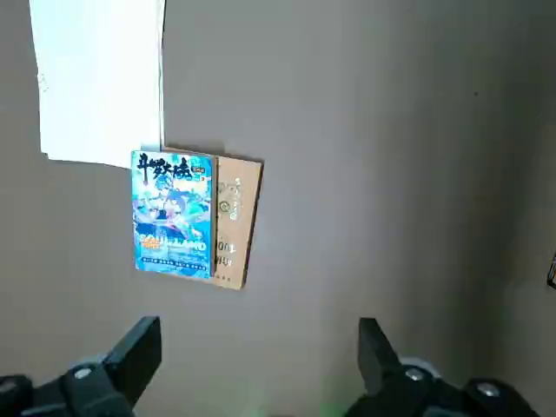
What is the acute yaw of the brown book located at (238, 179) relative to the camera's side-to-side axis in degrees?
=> 85°
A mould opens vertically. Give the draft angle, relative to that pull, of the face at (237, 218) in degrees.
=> 84°
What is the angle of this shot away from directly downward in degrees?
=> 14°
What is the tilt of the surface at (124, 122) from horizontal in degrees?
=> 1°
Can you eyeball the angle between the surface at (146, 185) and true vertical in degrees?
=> 86°
